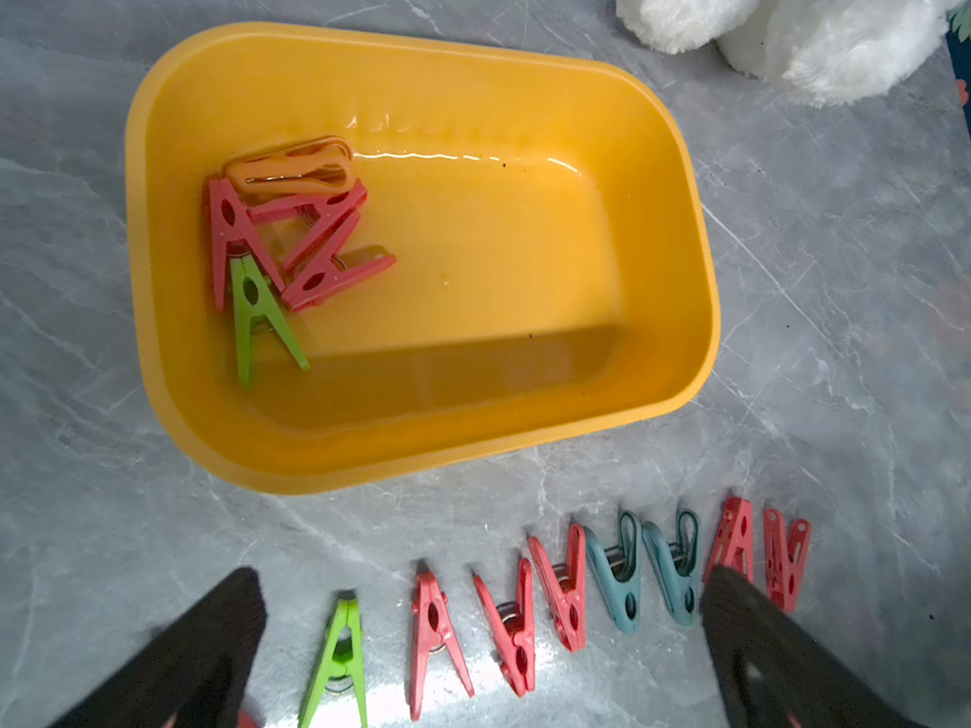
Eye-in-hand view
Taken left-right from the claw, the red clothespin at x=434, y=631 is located 1.1 inches left.
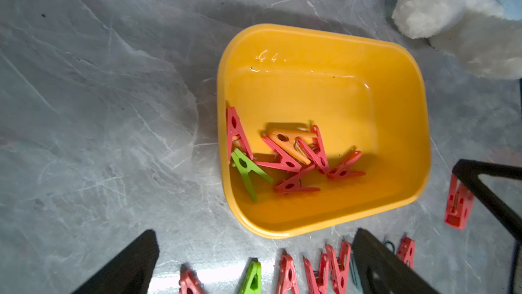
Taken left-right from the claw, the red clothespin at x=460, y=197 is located 6.4 inches right.
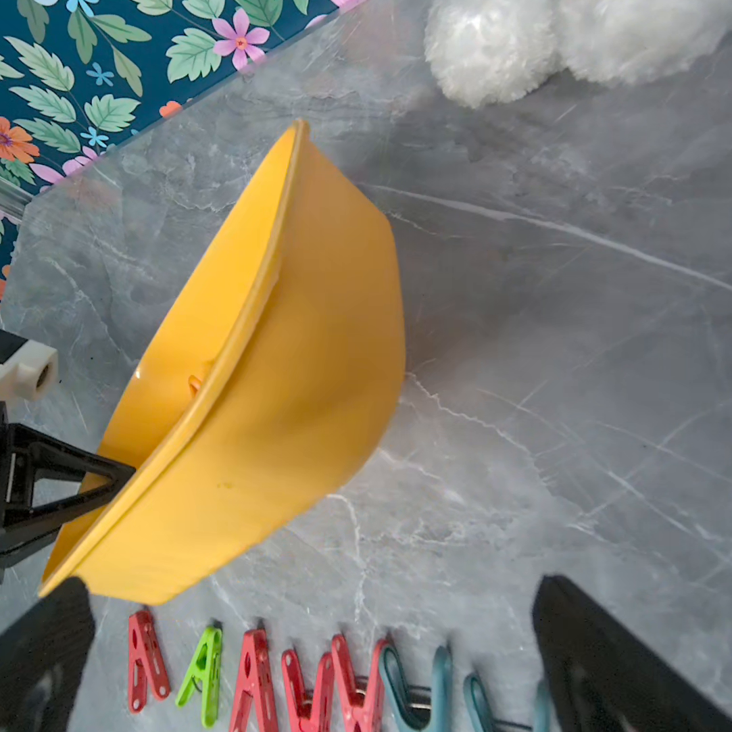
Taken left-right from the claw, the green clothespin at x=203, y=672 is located 2.5 inches left.
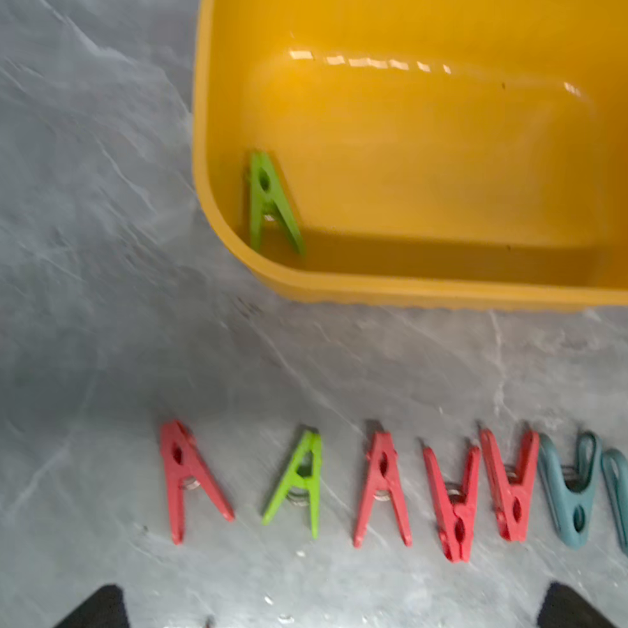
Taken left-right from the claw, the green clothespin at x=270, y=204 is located 1.5 inches left.
